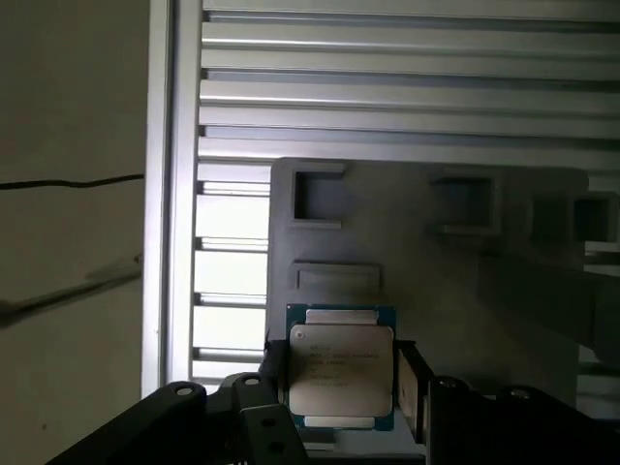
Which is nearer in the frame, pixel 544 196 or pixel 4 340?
pixel 544 196

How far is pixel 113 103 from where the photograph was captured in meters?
1.091

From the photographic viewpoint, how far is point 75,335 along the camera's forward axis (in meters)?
1.119

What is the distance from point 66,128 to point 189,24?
3.446 feet

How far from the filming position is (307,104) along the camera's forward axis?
0.268 m

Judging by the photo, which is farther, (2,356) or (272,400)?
(2,356)

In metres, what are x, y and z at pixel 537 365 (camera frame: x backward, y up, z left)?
(-0.265, -0.090, -0.158)

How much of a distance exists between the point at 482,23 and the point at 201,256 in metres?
0.255

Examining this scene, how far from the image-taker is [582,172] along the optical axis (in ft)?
0.860

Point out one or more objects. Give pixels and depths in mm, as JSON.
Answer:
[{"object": "cpu", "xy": [341, 370], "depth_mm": 155}]

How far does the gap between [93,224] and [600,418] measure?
1.193 metres

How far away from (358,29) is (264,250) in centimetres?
16.7

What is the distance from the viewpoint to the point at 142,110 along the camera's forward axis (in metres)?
1.090

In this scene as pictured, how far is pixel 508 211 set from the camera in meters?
0.261

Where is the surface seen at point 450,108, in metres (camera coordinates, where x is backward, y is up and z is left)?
(-0.265, 0.089, -0.097)

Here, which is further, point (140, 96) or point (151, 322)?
point (140, 96)

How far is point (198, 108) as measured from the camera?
0.269 meters

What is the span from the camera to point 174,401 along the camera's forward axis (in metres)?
0.100
